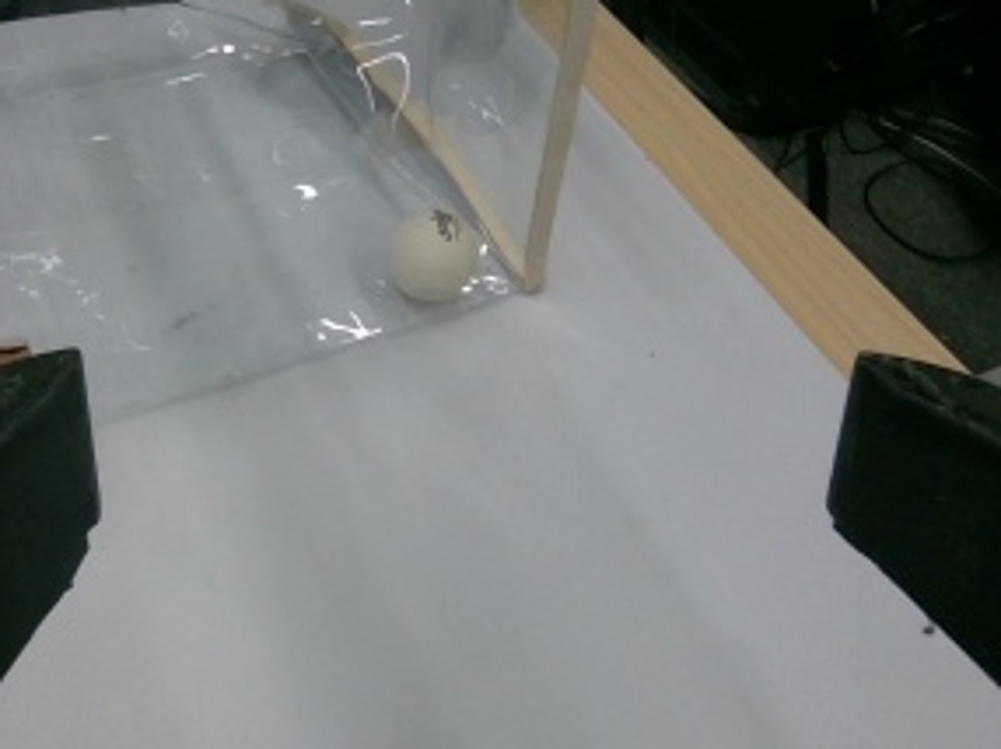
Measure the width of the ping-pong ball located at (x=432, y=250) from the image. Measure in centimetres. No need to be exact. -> It's about 4 cm across.
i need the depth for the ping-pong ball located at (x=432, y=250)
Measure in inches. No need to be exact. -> Roughly 13 in.
